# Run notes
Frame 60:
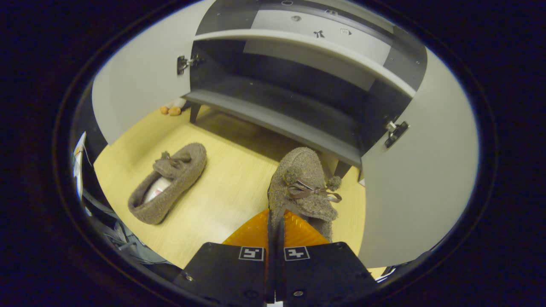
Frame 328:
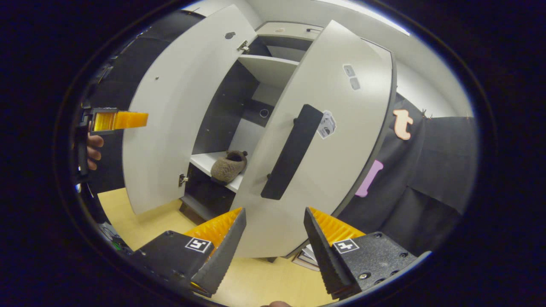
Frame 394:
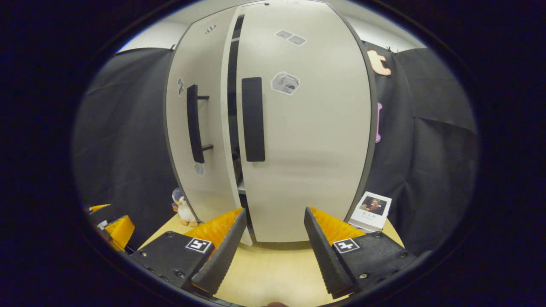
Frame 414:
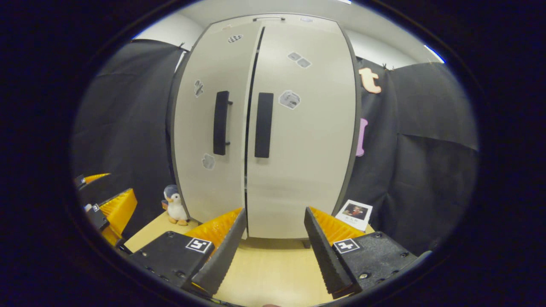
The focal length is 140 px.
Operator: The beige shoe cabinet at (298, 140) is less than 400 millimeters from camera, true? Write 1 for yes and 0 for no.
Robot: 1
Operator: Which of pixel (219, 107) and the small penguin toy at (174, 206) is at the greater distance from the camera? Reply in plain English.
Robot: The small penguin toy at (174, 206) is the more distant one.
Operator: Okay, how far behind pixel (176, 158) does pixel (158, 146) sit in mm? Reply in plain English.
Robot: by 352 millimeters
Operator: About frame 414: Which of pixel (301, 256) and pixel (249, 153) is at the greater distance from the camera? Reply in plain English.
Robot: pixel (301, 256)
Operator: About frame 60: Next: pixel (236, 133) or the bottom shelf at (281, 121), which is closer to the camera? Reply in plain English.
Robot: The bottom shelf at (281, 121) is in front.
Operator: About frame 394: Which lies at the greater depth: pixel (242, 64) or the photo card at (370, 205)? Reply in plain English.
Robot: The photo card at (370, 205) is the more distant one.
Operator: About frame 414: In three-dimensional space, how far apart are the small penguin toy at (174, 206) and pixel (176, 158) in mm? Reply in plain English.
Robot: About 327 millimeters.
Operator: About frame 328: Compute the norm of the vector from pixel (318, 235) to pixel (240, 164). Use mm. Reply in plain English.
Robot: That's roughly 348 millimeters.
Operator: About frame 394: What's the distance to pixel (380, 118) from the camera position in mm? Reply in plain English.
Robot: It's 590 millimeters away.
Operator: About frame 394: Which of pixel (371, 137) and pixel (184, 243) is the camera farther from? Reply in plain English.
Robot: Pixel (371, 137) is farther.
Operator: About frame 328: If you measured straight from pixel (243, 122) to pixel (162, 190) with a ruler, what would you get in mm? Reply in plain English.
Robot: Somewhere around 511 millimeters.
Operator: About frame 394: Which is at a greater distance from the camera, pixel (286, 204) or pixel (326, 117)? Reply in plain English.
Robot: Looks like pixel (286, 204).
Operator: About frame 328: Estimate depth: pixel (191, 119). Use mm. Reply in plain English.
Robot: About 353 millimeters.
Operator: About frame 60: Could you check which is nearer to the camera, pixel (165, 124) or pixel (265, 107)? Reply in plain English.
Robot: That would be pixel (265, 107).
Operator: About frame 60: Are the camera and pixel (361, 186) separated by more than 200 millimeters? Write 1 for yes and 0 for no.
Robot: 1
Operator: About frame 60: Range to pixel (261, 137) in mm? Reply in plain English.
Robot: 373 millimeters.
